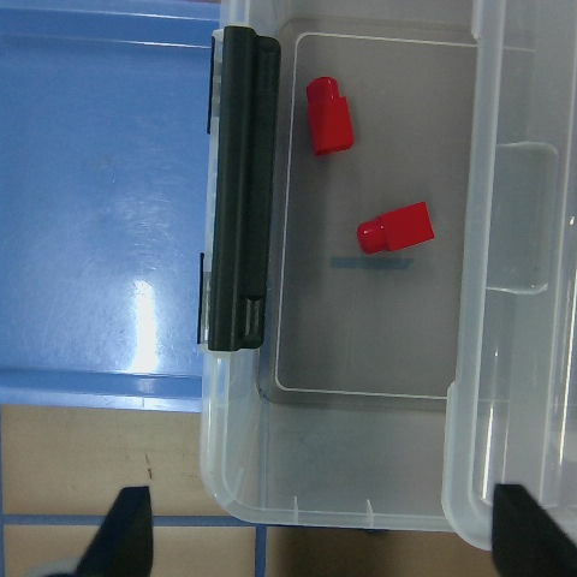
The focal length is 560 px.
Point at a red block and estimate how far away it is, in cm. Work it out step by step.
Location: (328, 107)
Opposite edges: (322, 77), (334, 150)
Size in the image = √((334 − 322)² + (150 − 77)²) = 74 px
Actual size ≈ 5.9 cm
Distance from the camera = focal length × actual size / size in the image = 560 × 5.9 / 74 = 44.6 cm
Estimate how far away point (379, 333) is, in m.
0.494
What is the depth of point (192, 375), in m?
0.495
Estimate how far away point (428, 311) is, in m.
0.493
